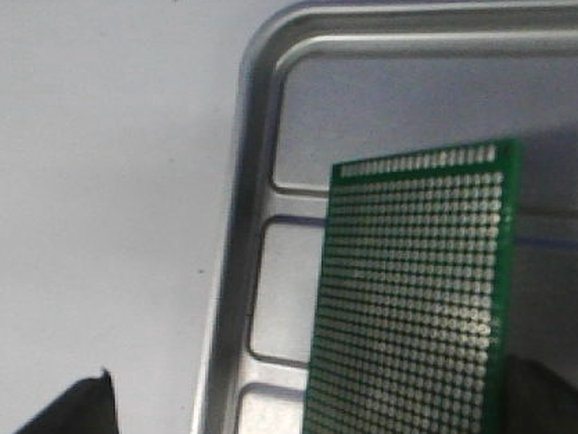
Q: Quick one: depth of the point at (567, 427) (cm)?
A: I'd estimate 8.9 centimeters.
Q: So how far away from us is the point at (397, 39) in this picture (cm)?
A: Estimated at 17.6 centimeters.
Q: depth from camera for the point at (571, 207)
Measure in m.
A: 0.157 meters or so.
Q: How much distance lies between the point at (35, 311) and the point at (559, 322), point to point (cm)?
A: I get 15.1 centimeters.
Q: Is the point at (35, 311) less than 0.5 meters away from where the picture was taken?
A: yes
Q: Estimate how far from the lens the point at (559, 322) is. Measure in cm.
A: Approximately 15.4 centimeters.
